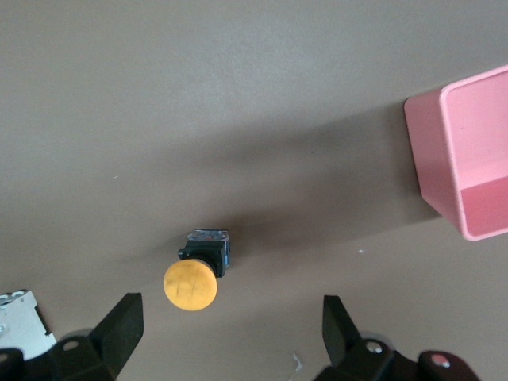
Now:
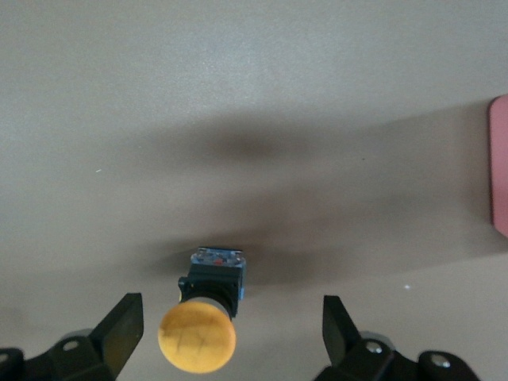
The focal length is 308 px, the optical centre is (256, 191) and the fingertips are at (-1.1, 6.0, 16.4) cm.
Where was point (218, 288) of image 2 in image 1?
[206, 255]
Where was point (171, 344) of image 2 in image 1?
[172, 289]
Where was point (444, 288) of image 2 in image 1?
[390, 250]
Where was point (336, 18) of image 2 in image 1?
[279, 50]
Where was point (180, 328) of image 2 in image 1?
[177, 278]
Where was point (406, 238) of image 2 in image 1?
[355, 212]
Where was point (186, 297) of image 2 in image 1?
[183, 259]
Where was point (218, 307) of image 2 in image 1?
[204, 264]
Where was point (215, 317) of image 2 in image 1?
[201, 269]
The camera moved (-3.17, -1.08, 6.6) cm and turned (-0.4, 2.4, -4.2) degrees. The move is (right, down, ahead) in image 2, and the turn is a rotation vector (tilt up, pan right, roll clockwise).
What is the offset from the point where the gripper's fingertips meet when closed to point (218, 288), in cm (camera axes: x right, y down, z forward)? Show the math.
Same point in image 1: (206, 255)
Lens distortion: small
With the camera's turn undone = (206, 255) rotated by (0.4, -2.4, 4.2) degrees = (188, 249)
Disparity in y = 249 - 288 = -39 px
Pixels from centre = 249 - 191 = 58 px
Depth = (focal length * move down - pixels from centre * move ahead) / disparity = (308 * (-1.08) - 58 * 6.6) / (-39) = (-332.64 - 382.8) / (-39) = -715.44 / (-39) = 18.3 cm
Right of the camera = (x - centre x) * depth / focal length = (218 - 256) * 18.3 / 308 = -2.3 cm
Down from the camera = (y - centre y) * depth / focal length = (288 - 191) * 18.3 / 308 = 5.8 cm
From the fingertips = (right, down, depth) - fingertips = (-2.3, 5.8, 18.3) - (-1.1, 6.0, 16.4) = (-1.2, -0.2, 1.9) cm
Would the fingertips close on that exact spot? no
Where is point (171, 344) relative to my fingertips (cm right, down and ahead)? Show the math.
Same point in image 1: (172, 289)
Lens distortion: small
With the camera's turn undone = (172, 289) rotated by (0.4, -2.4, 4.2) degrees = (151, 281)
Disparity in y = 281 - 344 = -63 px
Pixels from centre = 281 - 191 = 90 px
Depth = (focal length * move down - pixels from centre * move ahead) / disparity = (308 * (-1.08) - 90 * 6.6) / (-63) = (-332.64 - 594) / (-63) = -926.64 / (-63) = 14.7 cm
Right of the camera = (x - centre x) * depth / focal length = (171 - 256) * 14.7 / 308 = -4.1 cm
Down from the camera = (y - centre y) * depth / focal length = (344 - 191) * 14.7 / 308 = 7.3 cm
From the fingertips = (right, down, depth) - fingertips = (-4.1, 7.3, 14.7) - (-1.1, 6.0, 16.4) = (-3.0, 1.3, -1.7) cm
Would the fingertips close on that exact spot? maybe
